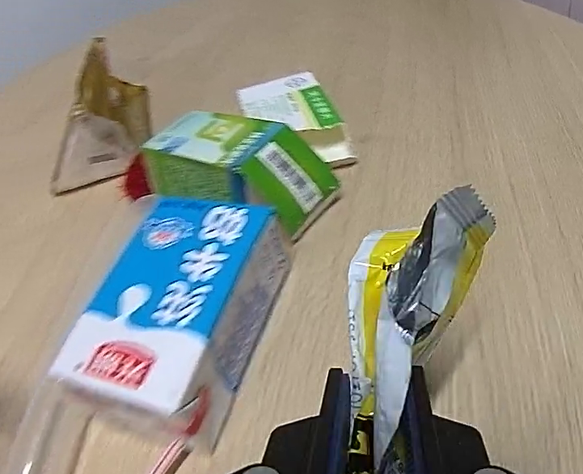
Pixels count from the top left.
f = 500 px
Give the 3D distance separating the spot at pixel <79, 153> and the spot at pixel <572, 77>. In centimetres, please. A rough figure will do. around 42 cm
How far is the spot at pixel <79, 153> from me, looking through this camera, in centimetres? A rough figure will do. around 33 cm
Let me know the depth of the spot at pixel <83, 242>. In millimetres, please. around 305 mm
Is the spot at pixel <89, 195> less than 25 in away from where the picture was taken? yes
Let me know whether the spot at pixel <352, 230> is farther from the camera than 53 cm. no
